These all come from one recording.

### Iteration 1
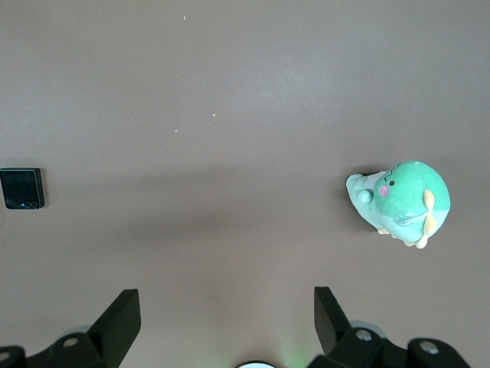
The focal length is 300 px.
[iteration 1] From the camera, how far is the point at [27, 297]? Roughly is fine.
0.66 meters
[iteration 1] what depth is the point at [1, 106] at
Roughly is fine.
0.57 meters

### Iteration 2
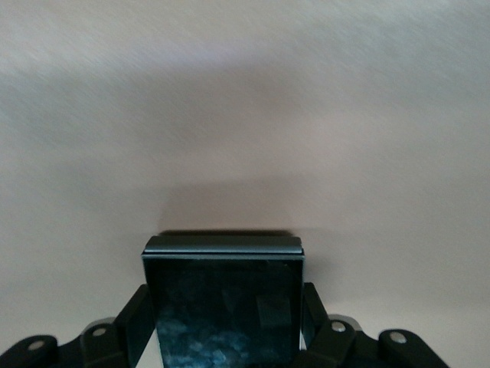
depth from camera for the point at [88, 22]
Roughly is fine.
0.11 meters
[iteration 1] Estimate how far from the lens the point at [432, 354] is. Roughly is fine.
0.09 meters
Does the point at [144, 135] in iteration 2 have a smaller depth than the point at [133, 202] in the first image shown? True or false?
True
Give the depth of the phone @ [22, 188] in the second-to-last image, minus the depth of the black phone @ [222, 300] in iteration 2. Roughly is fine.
0.45 meters
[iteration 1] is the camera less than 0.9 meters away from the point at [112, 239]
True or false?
True
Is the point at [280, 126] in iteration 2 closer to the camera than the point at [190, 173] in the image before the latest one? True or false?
True
